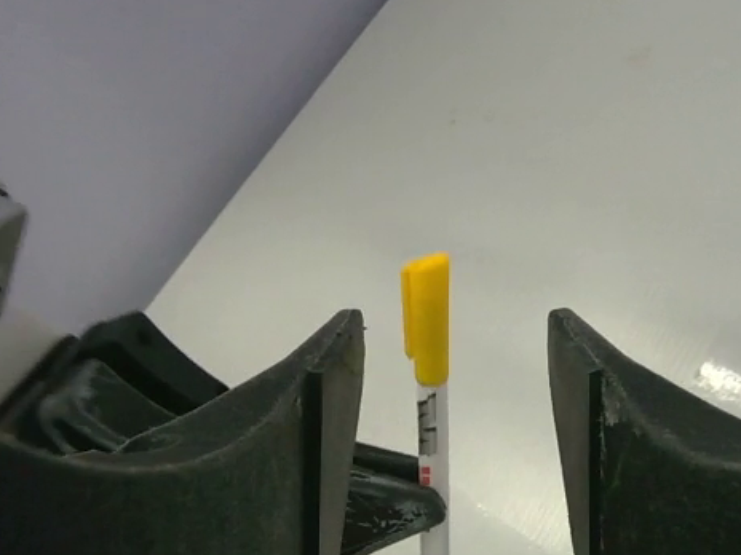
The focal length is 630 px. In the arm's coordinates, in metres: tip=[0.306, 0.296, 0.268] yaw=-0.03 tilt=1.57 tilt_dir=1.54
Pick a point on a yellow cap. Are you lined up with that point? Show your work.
Yellow cap: pixel (425, 275)
Where the gripper would land if lowered straight down: (673, 552)
Offset right in the picture ≈ -0.020 m
Offset up in the picture ≈ 0.033 m
Picture right, in the arm's axes = (cos(yaw), sin(yaw)) = (cos(-0.03), sin(-0.03)) = (1.000, -0.030)
Picture up, in the arm's axes = (-sin(yaw), cos(yaw)) = (0.030, 1.000)
Move = offset right · picture right + offset up · picture up = -0.020 · (1.000, -0.030) + 0.033 · (0.030, 1.000) = (-0.019, 0.034) m
New position = tip + move = (0.306, 0.296) + (-0.019, 0.034) = (0.287, 0.330) m
Distance to move = √((-0.019)² + 0.034²) = 0.039 m
Lined up (within 0.02 m)? 0.039 ≥ 0.02, so no
